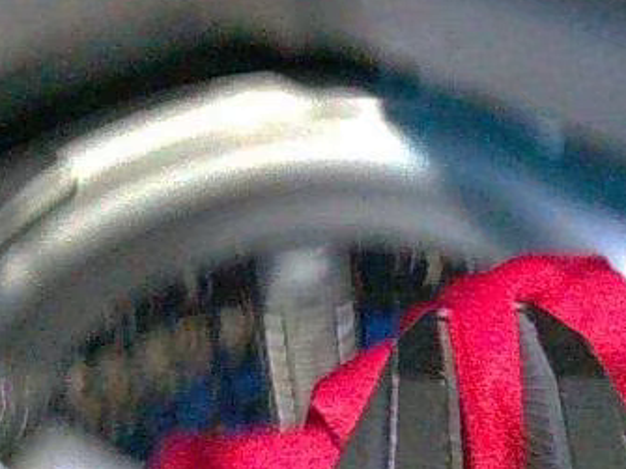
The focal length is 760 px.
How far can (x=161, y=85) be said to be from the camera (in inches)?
19.09

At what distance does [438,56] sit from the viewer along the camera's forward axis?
38.9 centimetres

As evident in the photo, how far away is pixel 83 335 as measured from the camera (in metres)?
0.480

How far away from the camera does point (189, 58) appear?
487mm

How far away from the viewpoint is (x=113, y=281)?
48.4 centimetres

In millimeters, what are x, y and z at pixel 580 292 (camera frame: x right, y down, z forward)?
(44, 10, 121)

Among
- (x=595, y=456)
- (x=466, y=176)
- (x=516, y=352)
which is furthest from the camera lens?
(x=466, y=176)

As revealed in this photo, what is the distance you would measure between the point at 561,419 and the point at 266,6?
0.409 metres

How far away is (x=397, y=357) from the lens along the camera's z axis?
9.0 centimetres

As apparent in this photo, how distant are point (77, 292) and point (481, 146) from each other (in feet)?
0.826

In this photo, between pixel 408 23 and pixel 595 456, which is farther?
pixel 408 23

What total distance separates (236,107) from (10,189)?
14.2cm

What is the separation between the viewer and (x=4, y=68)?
430mm

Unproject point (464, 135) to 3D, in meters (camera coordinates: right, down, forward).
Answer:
(0.083, -0.054, 0.409)

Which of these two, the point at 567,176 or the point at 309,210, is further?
the point at 309,210

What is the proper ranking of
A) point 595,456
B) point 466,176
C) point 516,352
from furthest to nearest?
point 466,176
point 516,352
point 595,456

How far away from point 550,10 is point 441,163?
13.4 centimetres

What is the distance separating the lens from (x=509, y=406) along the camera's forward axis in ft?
0.314

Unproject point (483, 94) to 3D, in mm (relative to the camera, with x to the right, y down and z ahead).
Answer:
(87, -72, 380)

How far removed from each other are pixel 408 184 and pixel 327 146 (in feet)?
0.193

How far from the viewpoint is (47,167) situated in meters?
0.453

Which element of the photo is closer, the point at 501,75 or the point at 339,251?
the point at 501,75

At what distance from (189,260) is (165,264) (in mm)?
16
